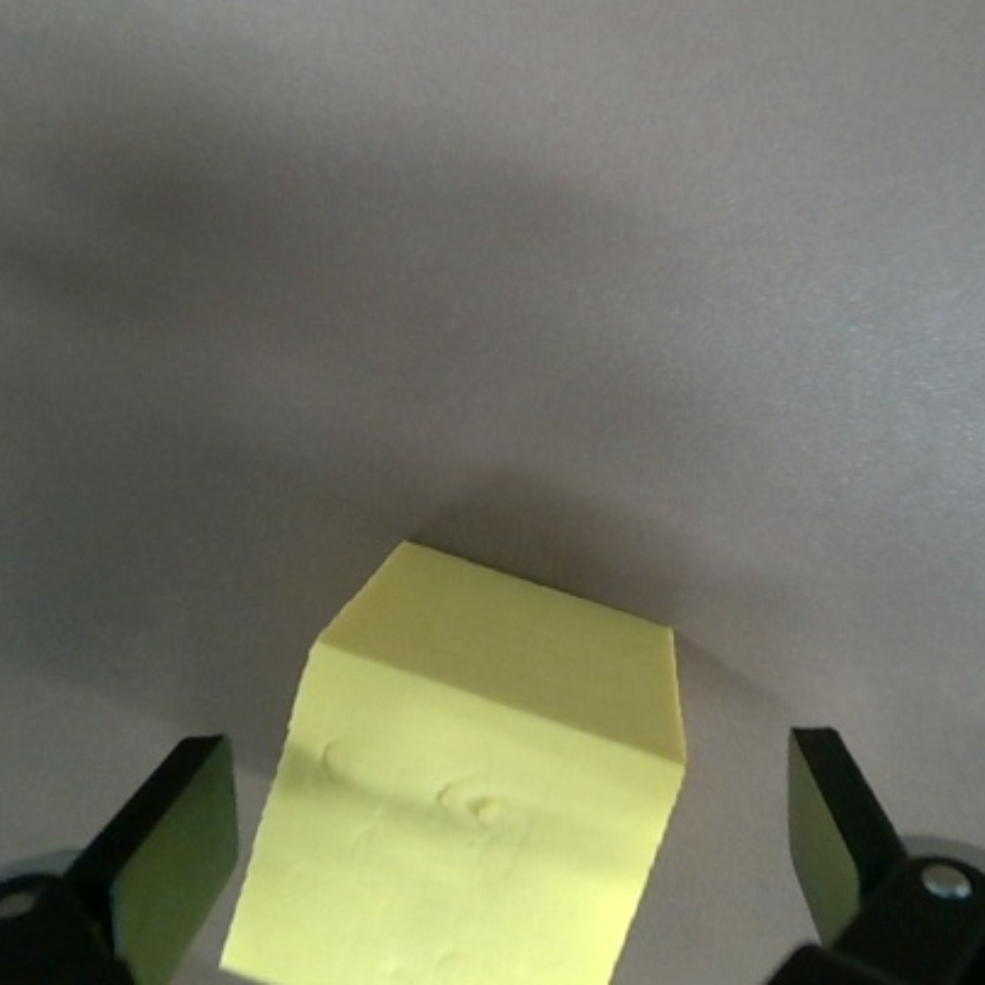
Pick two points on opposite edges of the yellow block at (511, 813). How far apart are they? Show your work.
Physical span ≈ 5.9 cm
Edges: (285, 747), (651, 854)
Span in the image = sqrt((651 - 285)^2 + (854 - 747)^2) = 381 px
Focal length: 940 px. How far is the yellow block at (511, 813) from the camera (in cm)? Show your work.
Depth = focal length * physical span / span in the image = 940 * 5.9 / 381 = 14.6 cm
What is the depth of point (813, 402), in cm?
19.6
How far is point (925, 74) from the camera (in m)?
0.19
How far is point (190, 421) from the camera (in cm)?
20.5
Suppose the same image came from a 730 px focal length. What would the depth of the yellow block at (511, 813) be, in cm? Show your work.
Depth = focal length * physical span / span in the image = 730 * 5.9 / 381 = 11.3 cm
